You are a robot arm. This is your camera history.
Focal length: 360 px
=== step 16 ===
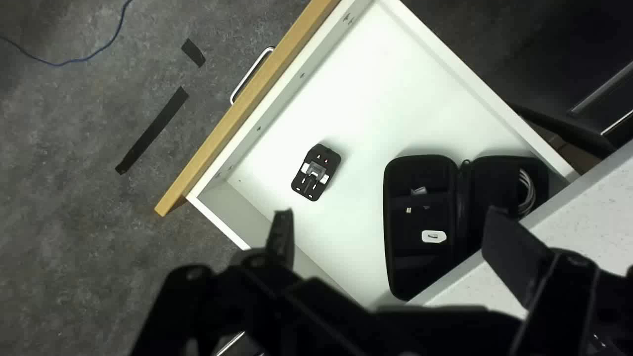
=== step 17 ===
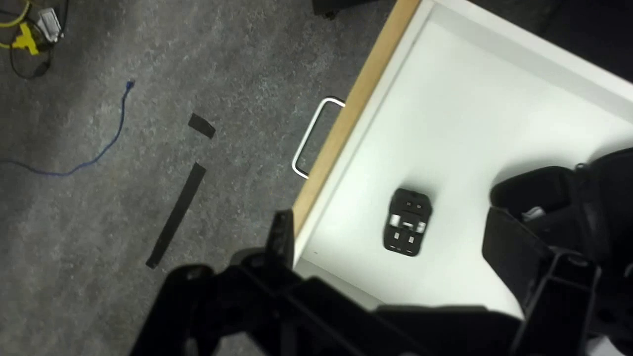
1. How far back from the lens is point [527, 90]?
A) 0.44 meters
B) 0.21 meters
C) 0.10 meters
A
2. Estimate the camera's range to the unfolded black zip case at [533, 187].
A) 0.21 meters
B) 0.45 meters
B
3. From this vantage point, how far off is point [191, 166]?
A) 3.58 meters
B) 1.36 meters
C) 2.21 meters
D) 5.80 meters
B
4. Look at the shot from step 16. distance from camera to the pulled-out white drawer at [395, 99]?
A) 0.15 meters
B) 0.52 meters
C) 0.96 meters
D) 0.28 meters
B
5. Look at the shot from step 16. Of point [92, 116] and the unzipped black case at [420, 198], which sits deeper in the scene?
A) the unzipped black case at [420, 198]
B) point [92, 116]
B
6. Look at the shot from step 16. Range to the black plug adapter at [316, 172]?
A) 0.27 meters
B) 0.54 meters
B
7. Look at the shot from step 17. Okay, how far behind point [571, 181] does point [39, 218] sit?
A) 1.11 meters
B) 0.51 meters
A
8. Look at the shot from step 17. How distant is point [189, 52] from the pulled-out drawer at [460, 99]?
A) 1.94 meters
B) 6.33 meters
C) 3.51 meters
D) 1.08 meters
D
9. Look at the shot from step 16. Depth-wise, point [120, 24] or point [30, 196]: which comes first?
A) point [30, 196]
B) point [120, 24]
B
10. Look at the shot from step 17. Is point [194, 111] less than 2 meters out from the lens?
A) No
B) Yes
B
